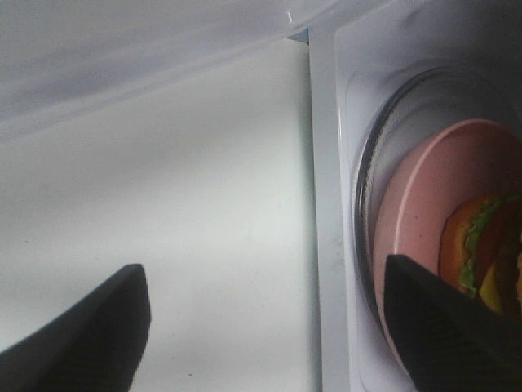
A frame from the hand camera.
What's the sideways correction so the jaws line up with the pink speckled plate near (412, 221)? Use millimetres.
106 mm right, approximately.
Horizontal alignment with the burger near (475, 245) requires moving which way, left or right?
Right, judging by the image.
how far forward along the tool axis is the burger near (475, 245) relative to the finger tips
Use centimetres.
About 15.0 cm along the axis.
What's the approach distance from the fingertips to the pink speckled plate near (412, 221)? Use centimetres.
16.6 cm.
